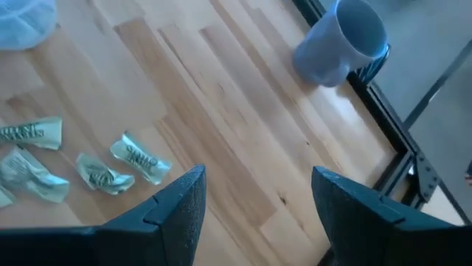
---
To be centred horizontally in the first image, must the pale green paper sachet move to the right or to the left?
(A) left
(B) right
B
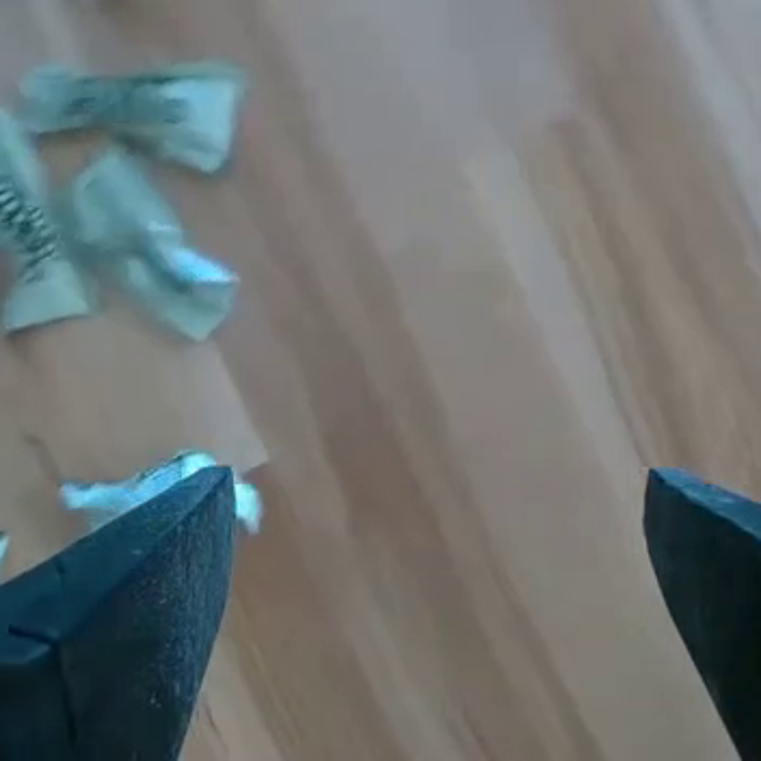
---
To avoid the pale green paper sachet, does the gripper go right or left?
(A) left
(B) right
B
